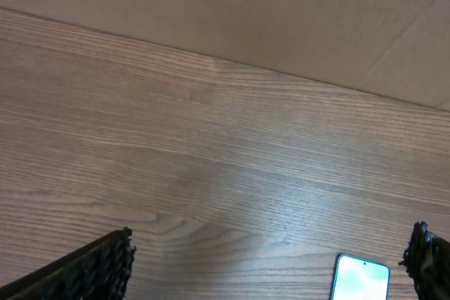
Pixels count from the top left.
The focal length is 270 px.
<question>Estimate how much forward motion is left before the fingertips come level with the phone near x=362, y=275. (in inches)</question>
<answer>7 inches</answer>
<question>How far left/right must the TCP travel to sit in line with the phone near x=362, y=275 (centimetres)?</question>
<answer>14 centimetres right</answer>
